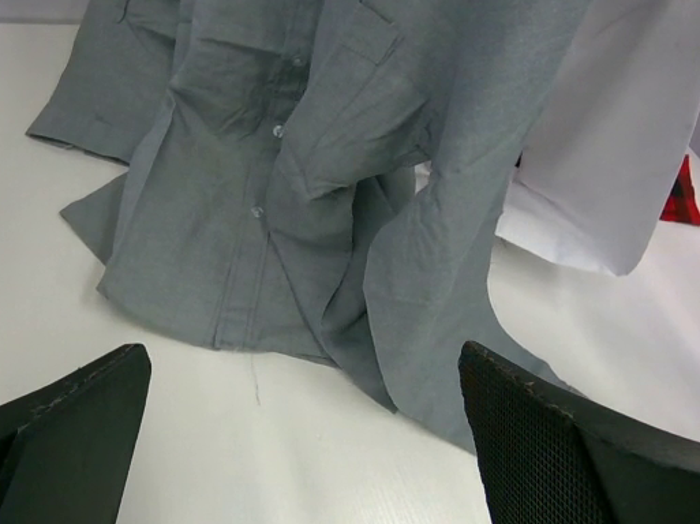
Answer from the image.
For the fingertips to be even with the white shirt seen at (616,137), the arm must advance 313 mm.
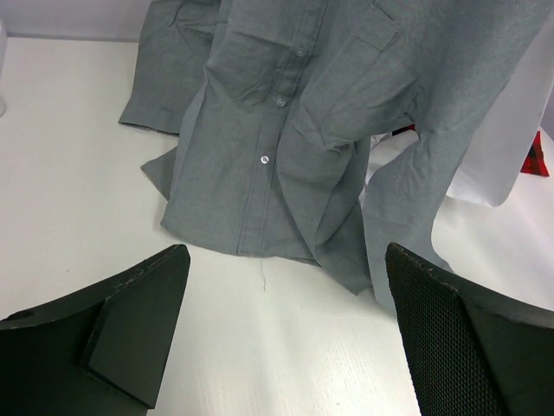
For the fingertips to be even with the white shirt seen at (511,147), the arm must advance 279 mm.
